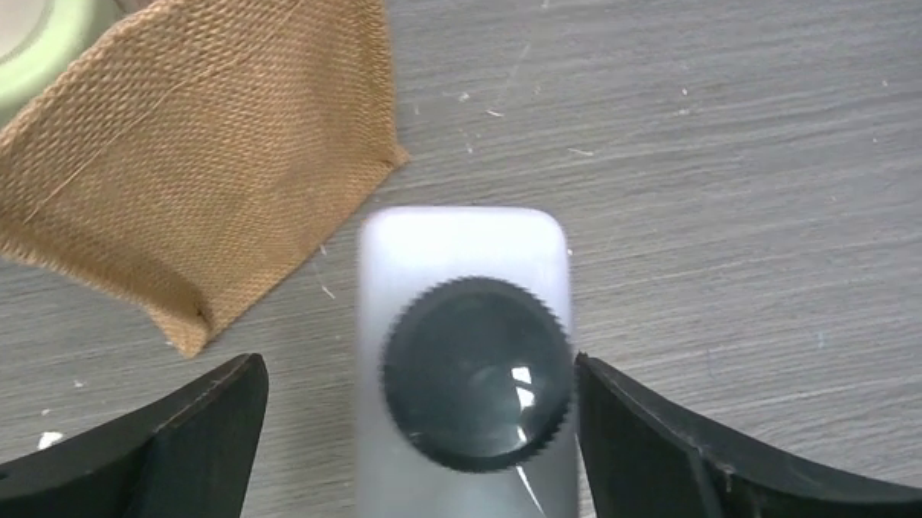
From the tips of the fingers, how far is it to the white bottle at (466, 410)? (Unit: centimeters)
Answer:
approximately 4.7 centimeters
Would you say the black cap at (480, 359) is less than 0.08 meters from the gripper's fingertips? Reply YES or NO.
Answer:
YES
